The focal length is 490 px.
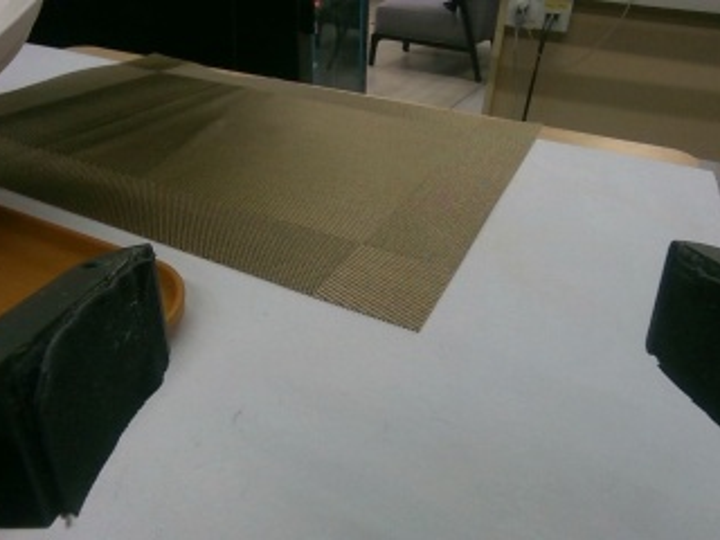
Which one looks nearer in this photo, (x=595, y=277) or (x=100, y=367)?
(x=100, y=367)

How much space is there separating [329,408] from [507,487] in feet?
0.209

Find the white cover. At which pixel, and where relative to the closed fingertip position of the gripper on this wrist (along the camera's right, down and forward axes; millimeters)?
(482, 381), offset (35, 36, 72)

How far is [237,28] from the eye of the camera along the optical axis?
4.540 ft

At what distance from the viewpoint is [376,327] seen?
0.209m

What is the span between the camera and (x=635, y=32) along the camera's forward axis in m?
1.274

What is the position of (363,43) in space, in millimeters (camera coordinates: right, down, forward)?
(15, -955, 2059)

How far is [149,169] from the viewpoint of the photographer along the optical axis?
0.331 metres

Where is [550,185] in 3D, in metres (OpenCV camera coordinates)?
(0.129, -0.057, 0.328)

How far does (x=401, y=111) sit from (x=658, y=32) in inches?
46.99

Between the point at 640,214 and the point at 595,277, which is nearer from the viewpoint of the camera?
the point at 595,277

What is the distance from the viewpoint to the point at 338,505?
0.144 meters

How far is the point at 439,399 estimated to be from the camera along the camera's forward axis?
0.178 meters

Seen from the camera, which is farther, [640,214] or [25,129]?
[25,129]

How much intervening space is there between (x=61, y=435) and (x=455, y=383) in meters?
0.143

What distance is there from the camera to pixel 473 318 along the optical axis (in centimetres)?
21.4

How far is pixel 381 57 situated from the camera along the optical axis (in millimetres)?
3670

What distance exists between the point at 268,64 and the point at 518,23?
0.751m
